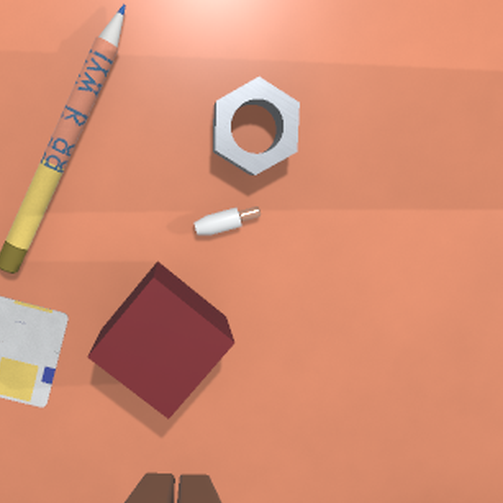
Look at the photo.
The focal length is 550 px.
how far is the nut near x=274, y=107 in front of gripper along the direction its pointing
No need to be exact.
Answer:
15 centimeters
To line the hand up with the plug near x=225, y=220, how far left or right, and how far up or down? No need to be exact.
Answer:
Right: 2 centimeters and up: 5 centimeters
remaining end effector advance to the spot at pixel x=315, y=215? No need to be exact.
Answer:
17 centimeters
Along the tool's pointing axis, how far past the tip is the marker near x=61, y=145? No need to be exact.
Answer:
15 centimeters
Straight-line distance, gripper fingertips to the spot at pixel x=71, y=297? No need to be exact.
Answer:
18 centimeters
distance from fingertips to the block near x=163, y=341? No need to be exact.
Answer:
12 centimeters
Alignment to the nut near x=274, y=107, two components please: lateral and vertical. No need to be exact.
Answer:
Right: 4 centimeters and up: 10 centimeters
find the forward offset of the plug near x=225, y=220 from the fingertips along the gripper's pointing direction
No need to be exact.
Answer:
16 centimeters
